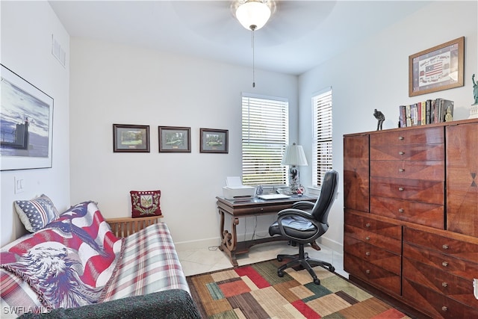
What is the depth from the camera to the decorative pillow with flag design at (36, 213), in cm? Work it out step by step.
Opposite edges: (19, 219), (53, 202)
Physical size across the view: about 25.7 cm
Apparent size = sqrt((53 - 19)^2 + (219 - 202)^2) = 38 px
Focal length: about 230 px
Distance = focal length * physical size / apparent size = 230 * 25.7 / 38 = 155.6 cm
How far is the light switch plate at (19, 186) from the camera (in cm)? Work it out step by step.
Opposite edges: (16, 176), (15, 194)
Physical size across the view: about 12.0 cm
Apparent size = sqrt((16 - 15)^2 + (194 - 176)^2) = 18 px
Distance = focal length * physical size / apparent size = 230 * 12.0 / 18 = 153.3 cm
